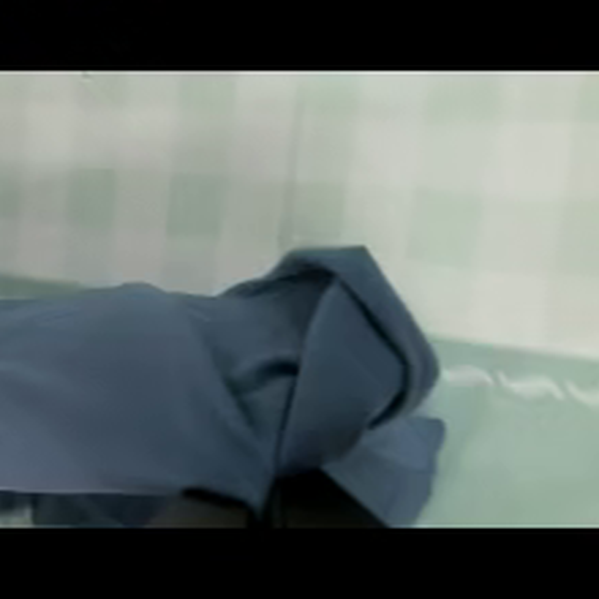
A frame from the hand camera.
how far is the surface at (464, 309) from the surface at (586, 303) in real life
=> Approx. 6.5 cm
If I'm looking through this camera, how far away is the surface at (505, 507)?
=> Approx. 36.8 cm
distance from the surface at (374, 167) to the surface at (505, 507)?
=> Approx. 21.8 cm
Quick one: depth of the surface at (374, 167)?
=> Approx. 39.5 cm
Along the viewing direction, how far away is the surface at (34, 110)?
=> Approx. 45.8 cm
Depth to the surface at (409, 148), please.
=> Approx. 38.9 cm
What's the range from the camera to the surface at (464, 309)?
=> Approx. 37.9 cm
